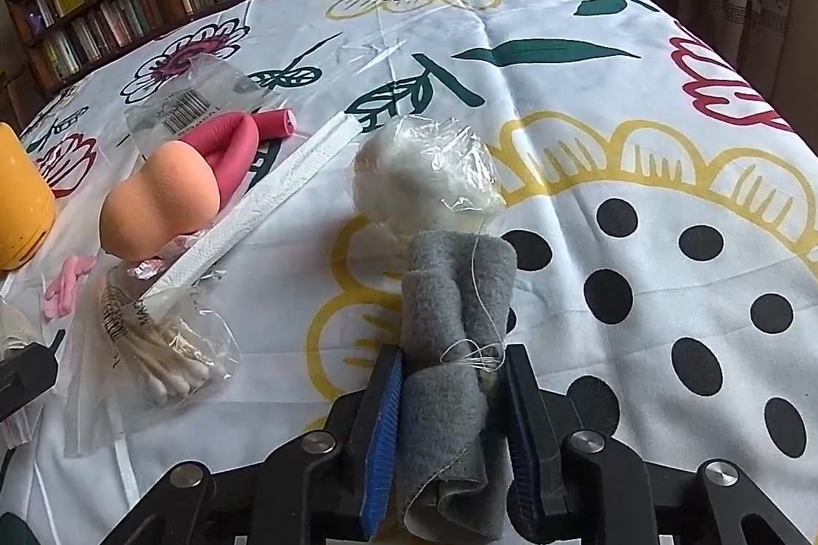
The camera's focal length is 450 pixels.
### What does the grey felt cloth at [451, 491] measure across (inches)? Roughly is fine. Format: JSON
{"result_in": 1}

### Tell me the distance between the camera and the grey felt cloth at [451, 491]. Give it in inches. Roughly is fine. Format: JSON
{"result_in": 4}

